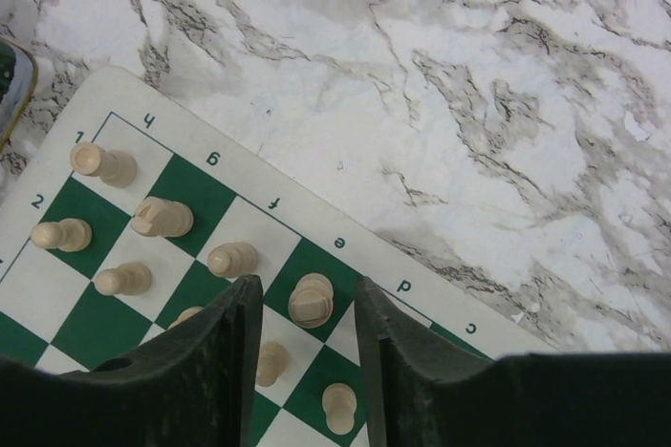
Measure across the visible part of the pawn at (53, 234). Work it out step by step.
Actual size ~ 2.6 cm
Edges: (31, 234), (91, 234)
Size in the image = 91 - 31 = 60 px
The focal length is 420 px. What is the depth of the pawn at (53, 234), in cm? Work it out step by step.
Distance from the camera = focal length * actual size / size in the image = 420 * 2.6 / 60 = 18.2 cm
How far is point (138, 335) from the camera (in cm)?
19.9
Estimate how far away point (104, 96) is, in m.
0.202
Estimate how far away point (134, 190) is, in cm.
20.1
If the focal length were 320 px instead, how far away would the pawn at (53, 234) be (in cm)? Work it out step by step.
Distance from the camera = focal length * actual size / size in the image = 320 * 2.6 / 60 = 13.9 cm
